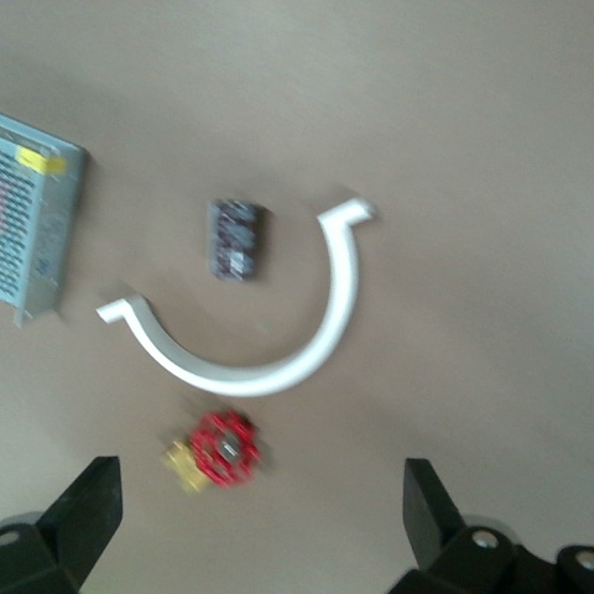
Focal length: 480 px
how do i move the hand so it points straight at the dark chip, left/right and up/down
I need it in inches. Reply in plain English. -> For the TCP to aim directly at the dark chip, the required in-plane correction is 0.9 inches to the left and 3.5 inches up.
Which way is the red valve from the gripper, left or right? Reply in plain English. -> In the photo, the red valve is found to the left of the gripper.
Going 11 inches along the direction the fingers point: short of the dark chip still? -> No
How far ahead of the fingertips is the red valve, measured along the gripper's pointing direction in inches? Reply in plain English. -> The fingertips would draw even with the red valve after a forward move of 6.4 inches.
